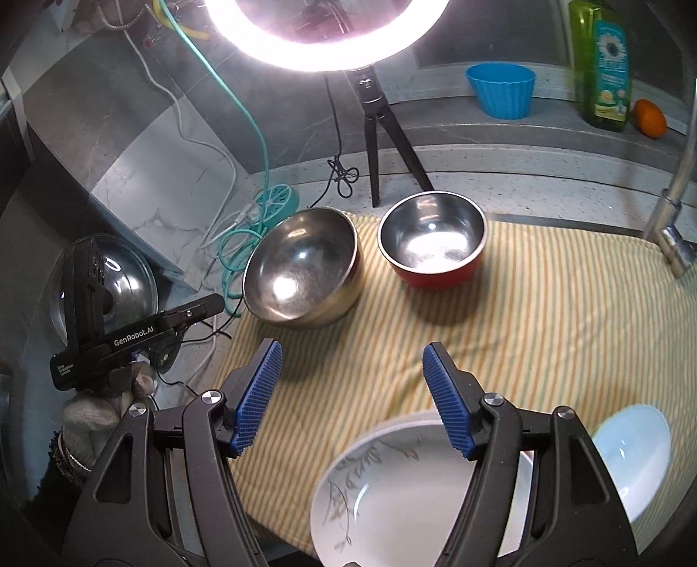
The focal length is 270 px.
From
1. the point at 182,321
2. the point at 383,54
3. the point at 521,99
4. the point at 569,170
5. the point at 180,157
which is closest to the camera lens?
the point at 182,321

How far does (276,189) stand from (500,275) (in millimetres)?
461

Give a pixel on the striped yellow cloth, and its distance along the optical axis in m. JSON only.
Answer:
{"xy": [545, 327], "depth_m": 0.201}

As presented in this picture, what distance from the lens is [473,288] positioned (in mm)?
255

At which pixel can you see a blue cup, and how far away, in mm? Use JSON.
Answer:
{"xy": [501, 90], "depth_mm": 253}

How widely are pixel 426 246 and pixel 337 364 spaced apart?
0.159 metres

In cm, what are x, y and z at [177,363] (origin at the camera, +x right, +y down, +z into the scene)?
(-33.7, 16.8, 42.8)

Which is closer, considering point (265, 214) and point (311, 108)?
point (311, 108)

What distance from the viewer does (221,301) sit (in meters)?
0.222

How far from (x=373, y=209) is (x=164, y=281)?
552 mm

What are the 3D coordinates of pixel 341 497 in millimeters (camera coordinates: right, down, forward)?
(-7, 182, 167)

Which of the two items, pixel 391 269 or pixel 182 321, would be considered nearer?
pixel 182 321

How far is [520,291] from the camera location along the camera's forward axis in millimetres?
231

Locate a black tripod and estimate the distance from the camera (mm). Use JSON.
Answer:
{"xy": [372, 145], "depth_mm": 330}

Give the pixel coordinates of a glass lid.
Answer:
(126, 284)

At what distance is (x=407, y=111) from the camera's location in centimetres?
40.4

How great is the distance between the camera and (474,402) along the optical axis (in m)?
0.072

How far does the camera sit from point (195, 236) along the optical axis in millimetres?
508

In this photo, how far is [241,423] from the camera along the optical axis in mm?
69

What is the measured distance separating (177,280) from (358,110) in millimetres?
512

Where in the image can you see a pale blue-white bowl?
(632, 449)

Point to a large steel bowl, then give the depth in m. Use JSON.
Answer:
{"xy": [305, 266], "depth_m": 0.321}

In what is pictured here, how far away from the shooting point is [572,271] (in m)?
0.213
